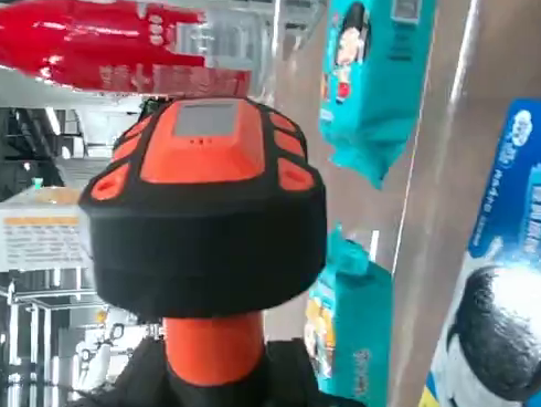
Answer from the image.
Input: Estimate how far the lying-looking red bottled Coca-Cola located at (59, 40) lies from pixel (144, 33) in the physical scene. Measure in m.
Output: 0.045 m
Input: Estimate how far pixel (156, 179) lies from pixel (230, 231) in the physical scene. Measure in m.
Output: 0.021 m
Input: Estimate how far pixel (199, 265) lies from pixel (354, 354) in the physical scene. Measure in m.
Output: 0.164 m
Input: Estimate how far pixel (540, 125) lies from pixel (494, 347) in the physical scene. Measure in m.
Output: 0.087 m
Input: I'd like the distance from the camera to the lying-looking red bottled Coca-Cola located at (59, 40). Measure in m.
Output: 0.227 m
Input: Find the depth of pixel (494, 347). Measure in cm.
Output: 17.2 cm
